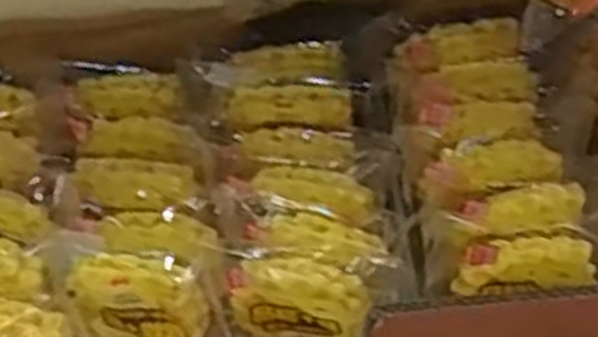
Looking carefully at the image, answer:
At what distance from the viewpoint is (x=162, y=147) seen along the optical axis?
58.3 centimetres

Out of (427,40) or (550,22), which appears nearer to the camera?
(550,22)

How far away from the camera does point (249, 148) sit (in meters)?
0.58

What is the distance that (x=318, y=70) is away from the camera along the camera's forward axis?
59.3 centimetres

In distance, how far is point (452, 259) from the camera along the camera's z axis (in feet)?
1.82

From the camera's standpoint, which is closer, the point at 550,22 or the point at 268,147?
the point at 550,22

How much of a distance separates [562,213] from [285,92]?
17.2 cm

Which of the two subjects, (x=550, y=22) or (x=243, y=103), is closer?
(x=550, y=22)

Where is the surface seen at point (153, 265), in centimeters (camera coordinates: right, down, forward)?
(-8.0, 5.3, 54.0)

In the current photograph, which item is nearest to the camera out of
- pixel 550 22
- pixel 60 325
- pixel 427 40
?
pixel 550 22

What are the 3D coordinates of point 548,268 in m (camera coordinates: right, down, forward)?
(0.136, 0.055, 0.542)

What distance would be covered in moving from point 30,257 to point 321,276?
0.16 meters

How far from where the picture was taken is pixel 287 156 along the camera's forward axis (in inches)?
22.77

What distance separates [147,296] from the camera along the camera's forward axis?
0.53 m

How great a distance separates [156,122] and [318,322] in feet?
0.51

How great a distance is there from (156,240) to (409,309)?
0.15m

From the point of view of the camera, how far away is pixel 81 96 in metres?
0.59

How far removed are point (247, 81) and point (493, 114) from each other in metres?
0.15

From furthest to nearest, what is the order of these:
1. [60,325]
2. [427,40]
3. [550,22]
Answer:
[427,40], [60,325], [550,22]

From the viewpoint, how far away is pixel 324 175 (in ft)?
1.86

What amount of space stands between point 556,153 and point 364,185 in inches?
4.38

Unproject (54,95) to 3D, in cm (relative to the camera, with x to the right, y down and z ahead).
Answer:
(-14.2, -4.3, 56.7)

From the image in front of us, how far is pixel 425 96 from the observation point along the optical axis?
57.8cm
